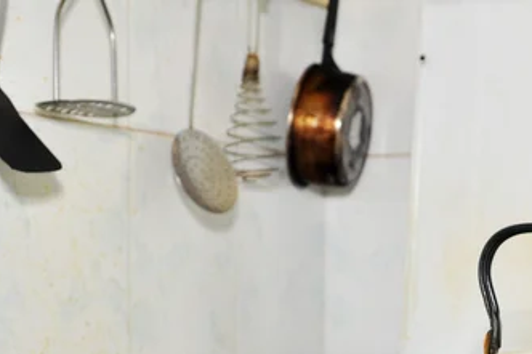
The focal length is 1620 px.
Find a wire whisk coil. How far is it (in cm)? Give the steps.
Pixel: (252, 128)
Opposite edges: (250, 53), (255, 178)
Span in the image = √((255 − 250)² + (178 − 53)²) = 125 px
Physical span ≈ 13.7 cm
Distance from the camera = focal length × physical span ÷ span in the image = 1620 × 13.7 ÷ 125 = 177.6 cm
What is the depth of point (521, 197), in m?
1.680
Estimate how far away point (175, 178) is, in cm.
165.7
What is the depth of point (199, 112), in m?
1.690
